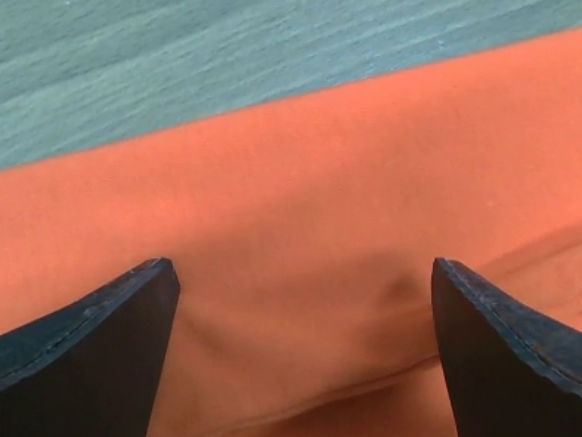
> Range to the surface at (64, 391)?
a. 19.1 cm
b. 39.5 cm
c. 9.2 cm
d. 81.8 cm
c. 9.2 cm
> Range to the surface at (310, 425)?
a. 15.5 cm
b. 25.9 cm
a. 15.5 cm
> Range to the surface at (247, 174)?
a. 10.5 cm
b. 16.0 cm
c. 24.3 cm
b. 16.0 cm
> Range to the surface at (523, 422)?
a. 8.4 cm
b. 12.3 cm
a. 8.4 cm
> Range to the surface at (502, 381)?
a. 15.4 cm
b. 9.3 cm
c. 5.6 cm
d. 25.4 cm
b. 9.3 cm
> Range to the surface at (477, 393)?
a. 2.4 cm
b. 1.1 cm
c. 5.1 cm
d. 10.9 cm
d. 10.9 cm
